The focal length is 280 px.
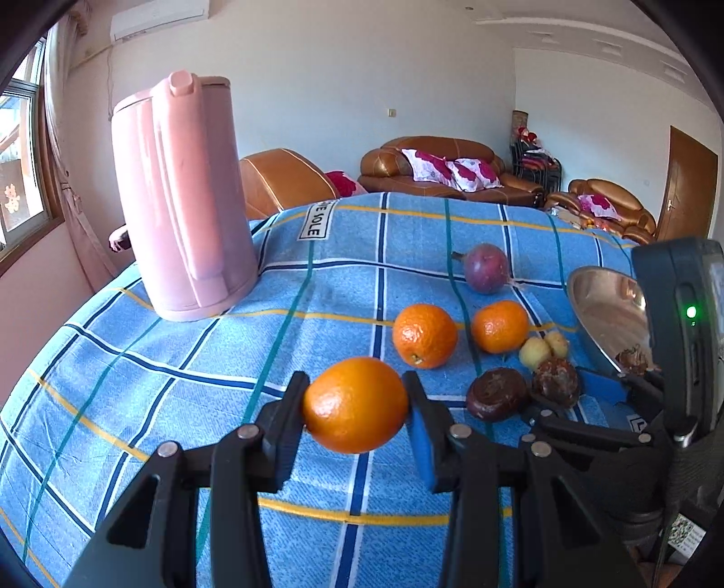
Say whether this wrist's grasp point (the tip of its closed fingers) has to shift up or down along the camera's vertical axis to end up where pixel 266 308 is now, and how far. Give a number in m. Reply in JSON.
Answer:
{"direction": "up", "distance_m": 0.035}

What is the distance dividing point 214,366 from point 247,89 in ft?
7.679

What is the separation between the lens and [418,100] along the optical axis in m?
2.276

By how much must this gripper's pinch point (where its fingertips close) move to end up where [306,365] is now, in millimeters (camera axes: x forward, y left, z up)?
(67, 34, -6)

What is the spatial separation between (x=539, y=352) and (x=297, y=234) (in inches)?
10.91

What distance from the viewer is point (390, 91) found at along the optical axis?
6.886ft

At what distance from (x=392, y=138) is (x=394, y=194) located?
8.575 feet

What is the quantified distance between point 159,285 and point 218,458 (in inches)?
9.11

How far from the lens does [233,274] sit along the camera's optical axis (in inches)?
10.13

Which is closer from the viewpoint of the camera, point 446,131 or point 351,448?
point 351,448

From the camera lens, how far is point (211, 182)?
0.154 meters

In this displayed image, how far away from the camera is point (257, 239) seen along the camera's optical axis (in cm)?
35.4

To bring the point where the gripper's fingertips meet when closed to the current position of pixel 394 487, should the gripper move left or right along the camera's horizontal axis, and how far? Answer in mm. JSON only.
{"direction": "right", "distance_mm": 22}

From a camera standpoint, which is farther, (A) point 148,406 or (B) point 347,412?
(A) point 148,406

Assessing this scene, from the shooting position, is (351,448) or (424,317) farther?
(424,317)

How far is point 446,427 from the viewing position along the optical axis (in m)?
0.078

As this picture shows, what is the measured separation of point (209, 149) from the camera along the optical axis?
17.7 centimetres

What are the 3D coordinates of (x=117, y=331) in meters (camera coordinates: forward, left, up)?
(0.213, 0.250, -0.023)

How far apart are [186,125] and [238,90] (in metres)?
2.267

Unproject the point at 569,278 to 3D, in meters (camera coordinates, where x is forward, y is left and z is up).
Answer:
(0.227, -0.229, 0.032)

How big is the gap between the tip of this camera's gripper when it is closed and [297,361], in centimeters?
8.2

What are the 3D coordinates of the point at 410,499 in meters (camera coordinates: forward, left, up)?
(0.119, -0.030, -0.101)

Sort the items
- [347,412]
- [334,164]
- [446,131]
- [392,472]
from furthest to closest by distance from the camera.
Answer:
[446,131] > [334,164] > [392,472] > [347,412]

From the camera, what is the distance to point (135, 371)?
184mm

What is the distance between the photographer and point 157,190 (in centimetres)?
16.7

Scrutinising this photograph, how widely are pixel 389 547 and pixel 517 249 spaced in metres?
0.326

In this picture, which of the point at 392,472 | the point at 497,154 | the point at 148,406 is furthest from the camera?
the point at 497,154
